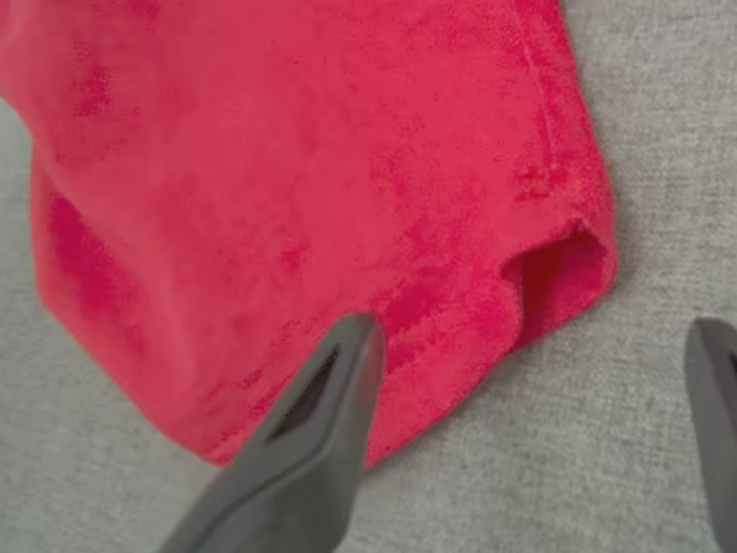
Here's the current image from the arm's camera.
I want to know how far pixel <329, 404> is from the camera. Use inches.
Roughly 3.6 in.
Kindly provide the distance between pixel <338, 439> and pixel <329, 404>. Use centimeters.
Roughly 0.5 cm.
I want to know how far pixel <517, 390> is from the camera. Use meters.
Roughly 0.129 m.
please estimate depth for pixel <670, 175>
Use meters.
Roughly 0.126 m.
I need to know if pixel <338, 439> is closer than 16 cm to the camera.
Yes.
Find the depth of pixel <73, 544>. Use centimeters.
Roughly 18.8 cm.
